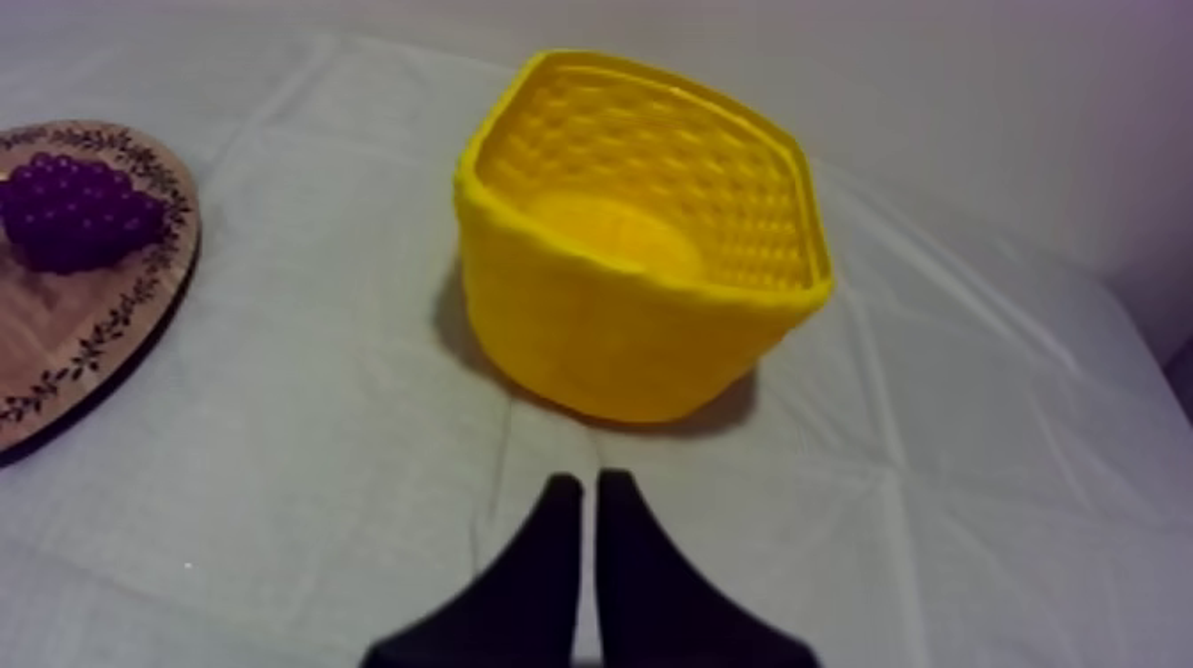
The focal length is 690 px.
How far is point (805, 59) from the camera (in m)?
0.594
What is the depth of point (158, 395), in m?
0.274
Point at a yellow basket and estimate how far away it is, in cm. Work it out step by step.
Position in the image: (652, 302)
Endpoints: (462, 160), (794, 326)
Apparent span = √((794 - 462)² + (326 - 160)²) = 371 px
Real span ≈ 16.0 cm
Depth = focal length × real span / apparent span = 690 × 16.0 / 371 = 29.8 cm
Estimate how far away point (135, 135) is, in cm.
37.8
